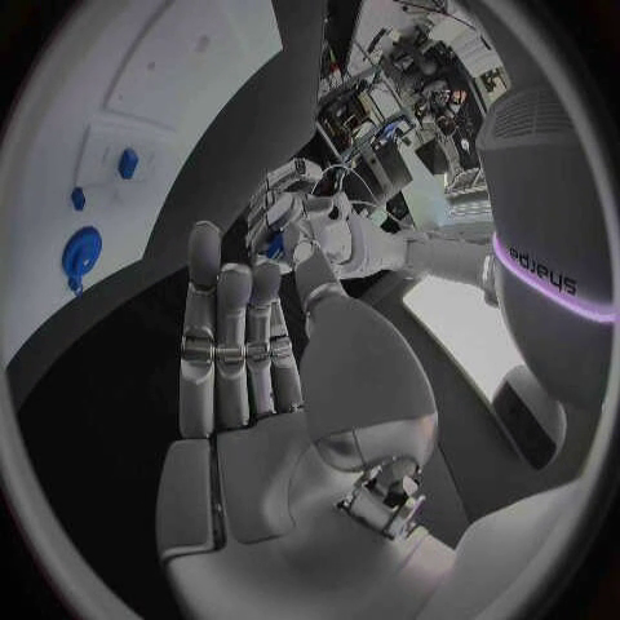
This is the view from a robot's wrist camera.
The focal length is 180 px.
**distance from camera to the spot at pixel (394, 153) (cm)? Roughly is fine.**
84 centimetres

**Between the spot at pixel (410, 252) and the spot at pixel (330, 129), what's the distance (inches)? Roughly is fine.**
41 inches

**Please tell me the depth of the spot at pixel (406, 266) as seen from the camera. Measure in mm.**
349 millimetres

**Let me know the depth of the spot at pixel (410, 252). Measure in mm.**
337 millimetres

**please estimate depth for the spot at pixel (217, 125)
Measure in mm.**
187 millimetres

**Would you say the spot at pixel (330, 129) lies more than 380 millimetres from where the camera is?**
yes

